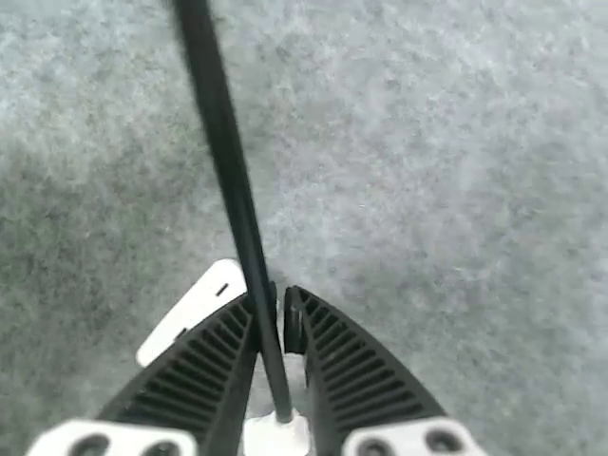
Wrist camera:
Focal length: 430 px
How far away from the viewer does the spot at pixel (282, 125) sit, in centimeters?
Estimated at 18.6 cm.
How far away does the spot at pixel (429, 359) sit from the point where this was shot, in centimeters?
It's roughly 18.4 cm from the lens.
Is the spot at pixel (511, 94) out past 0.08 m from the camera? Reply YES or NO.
YES
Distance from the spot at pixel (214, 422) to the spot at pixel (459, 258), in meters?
Estimated: 0.139 m.
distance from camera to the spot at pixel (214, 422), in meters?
Somewhere near 0.081 m.
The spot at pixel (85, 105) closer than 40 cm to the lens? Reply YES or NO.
YES
